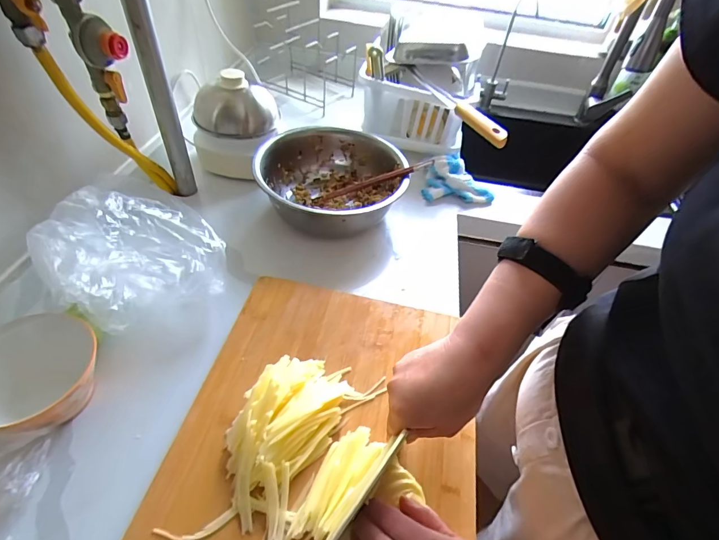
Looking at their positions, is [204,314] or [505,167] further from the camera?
[505,167]

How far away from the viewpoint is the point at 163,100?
0.582 m

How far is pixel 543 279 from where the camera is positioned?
0.321 meters

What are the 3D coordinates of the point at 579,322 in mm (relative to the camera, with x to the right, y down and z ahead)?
(219, 52, 378)

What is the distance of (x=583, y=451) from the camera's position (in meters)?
0.302

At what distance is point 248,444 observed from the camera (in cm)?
37.7

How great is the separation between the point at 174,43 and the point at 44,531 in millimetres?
1029

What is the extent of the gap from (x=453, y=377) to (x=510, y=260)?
0.116m

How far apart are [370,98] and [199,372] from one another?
24.12 inches

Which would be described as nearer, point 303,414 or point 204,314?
point 303,414

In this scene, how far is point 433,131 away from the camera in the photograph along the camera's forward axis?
821 millimetres

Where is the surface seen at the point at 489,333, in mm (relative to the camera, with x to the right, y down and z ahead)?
(113, 55, 329)

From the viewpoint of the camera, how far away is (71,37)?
1.519 ft

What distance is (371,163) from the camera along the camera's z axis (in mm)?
749

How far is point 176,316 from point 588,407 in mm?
477

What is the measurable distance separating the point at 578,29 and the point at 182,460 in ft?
5.143

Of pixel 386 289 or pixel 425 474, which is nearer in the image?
pixel 425 474

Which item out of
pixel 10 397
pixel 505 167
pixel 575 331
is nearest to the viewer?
pixel 575 331

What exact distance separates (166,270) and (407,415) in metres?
0.351

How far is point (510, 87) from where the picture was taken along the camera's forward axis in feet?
3.712

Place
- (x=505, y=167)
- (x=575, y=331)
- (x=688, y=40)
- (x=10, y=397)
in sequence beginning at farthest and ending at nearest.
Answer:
(x=505, y=167) → (x=10, y=397) → (x=575, y=331) → (x=688, y=40)

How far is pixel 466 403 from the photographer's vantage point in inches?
13.01

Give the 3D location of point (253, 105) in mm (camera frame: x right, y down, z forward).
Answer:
(-195, -301, 691)
